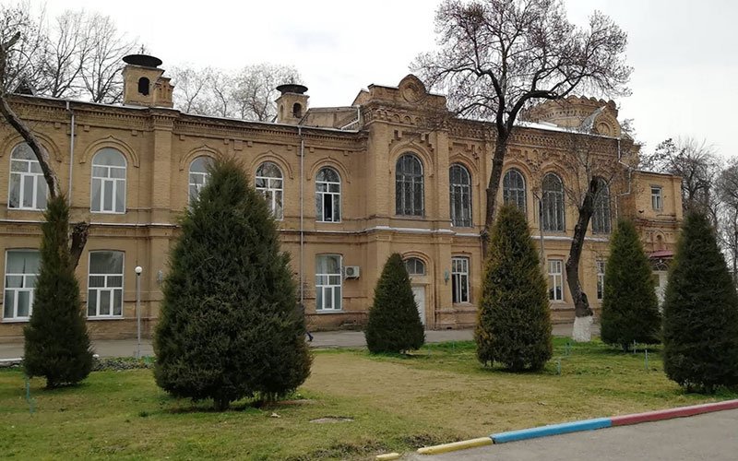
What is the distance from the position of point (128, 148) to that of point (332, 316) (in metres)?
11.0

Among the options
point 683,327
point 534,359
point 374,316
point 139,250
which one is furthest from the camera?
point 139,250

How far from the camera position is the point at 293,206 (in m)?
29.0

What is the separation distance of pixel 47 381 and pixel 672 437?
11.4 m

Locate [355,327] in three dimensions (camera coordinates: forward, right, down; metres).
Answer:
(28.88, -0.59, 4.28)

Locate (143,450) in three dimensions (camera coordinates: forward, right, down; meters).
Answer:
(7.25, -2.49, 2.43)

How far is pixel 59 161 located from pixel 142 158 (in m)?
3.06

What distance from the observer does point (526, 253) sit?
51.1 feet

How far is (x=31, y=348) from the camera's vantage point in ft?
42.7

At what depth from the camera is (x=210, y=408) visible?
9977mm

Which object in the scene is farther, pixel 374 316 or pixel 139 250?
pixel 139 250

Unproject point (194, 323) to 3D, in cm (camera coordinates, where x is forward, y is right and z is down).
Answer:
(950, -253, 134)

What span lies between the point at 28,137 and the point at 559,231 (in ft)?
84.0

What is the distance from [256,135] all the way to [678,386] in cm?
2061

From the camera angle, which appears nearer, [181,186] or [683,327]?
[683,327]

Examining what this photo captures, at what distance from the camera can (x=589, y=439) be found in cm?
838

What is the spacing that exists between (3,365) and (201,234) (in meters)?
10.4

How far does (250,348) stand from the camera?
378 inches

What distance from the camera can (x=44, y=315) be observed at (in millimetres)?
13133

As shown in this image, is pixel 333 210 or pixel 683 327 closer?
pixel 683 327

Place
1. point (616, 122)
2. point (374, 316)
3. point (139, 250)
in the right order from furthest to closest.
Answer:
point (616, 122), point (139, 250), point (374, 316)

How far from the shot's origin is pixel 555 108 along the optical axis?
4047 cm

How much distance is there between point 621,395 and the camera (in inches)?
462
